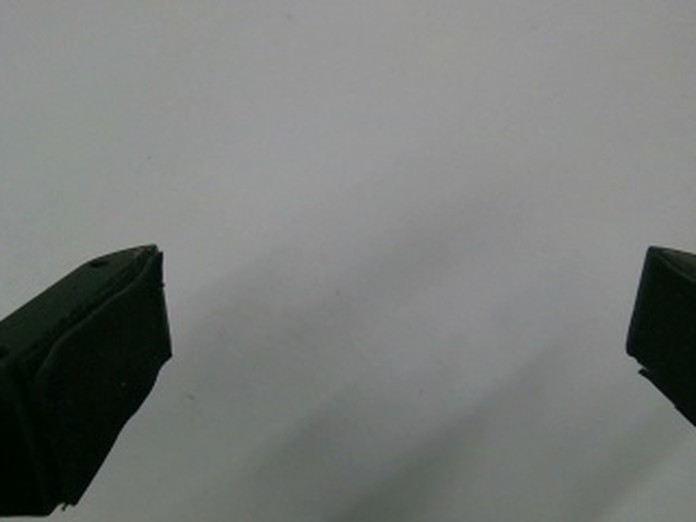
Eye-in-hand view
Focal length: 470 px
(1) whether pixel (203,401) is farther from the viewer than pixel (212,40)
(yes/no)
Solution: no
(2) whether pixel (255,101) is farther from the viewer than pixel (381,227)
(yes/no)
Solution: yes
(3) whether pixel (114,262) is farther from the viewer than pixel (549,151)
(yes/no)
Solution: no
